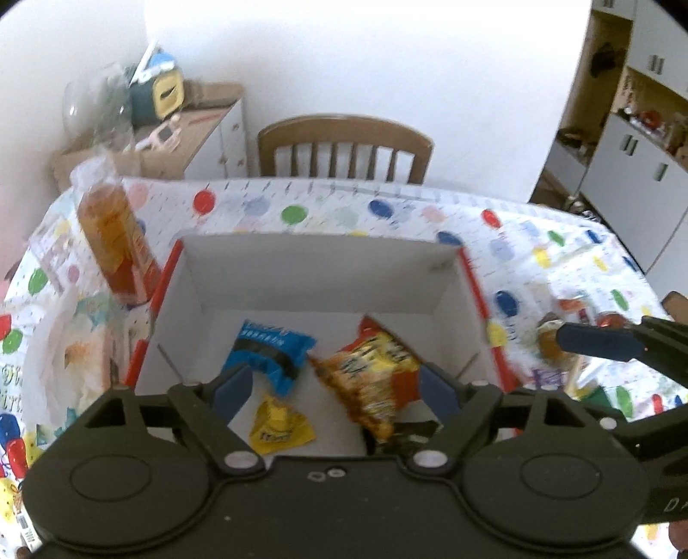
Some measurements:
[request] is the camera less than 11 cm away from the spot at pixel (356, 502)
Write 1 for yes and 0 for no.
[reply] 1
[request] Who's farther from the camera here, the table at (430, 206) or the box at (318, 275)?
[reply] The table.
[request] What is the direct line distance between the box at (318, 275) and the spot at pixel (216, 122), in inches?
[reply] Approx. 25.0 in.
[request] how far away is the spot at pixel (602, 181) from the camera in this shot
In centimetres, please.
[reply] Approx. 172.5 cm.
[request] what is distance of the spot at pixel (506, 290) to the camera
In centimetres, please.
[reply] Approx. 40.8 cm.
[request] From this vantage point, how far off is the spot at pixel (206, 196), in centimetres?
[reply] Approx. 47.3 cm.
